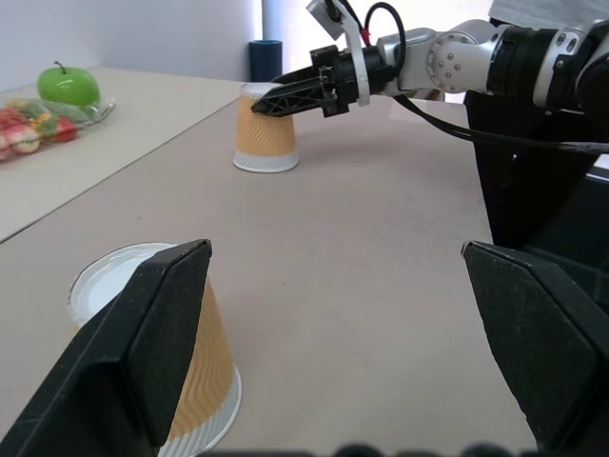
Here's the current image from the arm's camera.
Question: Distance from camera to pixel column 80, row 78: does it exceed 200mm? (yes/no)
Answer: yes

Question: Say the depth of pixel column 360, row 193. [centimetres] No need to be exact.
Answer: 38cm.

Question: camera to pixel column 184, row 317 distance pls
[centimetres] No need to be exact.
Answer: That's 8cm.

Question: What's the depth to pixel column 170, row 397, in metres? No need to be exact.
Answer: The camera is 0.07m from pixel column 170, row 397.

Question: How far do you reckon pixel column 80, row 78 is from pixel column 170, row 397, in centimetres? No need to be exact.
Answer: I'd say 59cm.

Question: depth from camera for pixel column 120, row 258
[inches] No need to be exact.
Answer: Pixel column 120, row 258 sits about 6in away.

